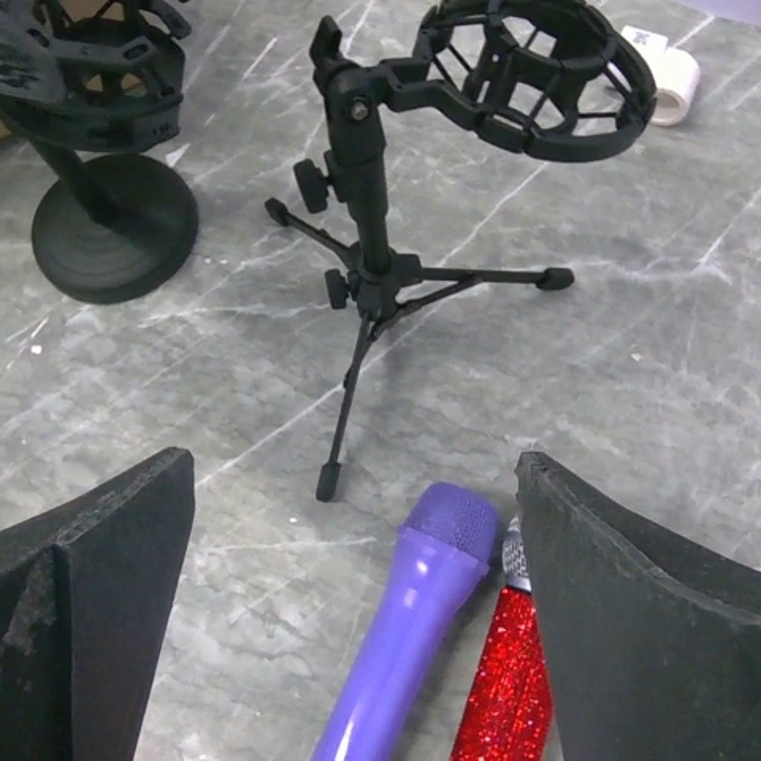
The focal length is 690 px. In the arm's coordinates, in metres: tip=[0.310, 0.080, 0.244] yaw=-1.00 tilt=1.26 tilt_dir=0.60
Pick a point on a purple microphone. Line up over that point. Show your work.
Purple microphone: at (447, 531)
Going straight down, the gripper lands at: (401, 571)
Gap right in the image ≈ 0.023 m
Gap up in the image ≈ 0.017 m
Image right, in the arm's axes = (cos(yaw), sin(yaw)) = (cos(-1.00), sin(-1.00)) = (0.540, -0.841)
Image up, in the arm's axes = (-sin(yaw), cos(yaw)) = (0.841, 0.540)
Move = gap right · image right + gap up · image up = 0.023 · (0.540, -0.841) + 0.017 · (0.841, 0.540) = (0.027, -0.010) m
Target = tip + move = (0.310, 0.080) + (0.027, -0.010) = (0.337, 0.070) m
Distance to move = √(0.027² + (-0.010)²) = 0.029 m
Already lined up (within 0.02 m)? 0.029 ≥ 0.02, so no
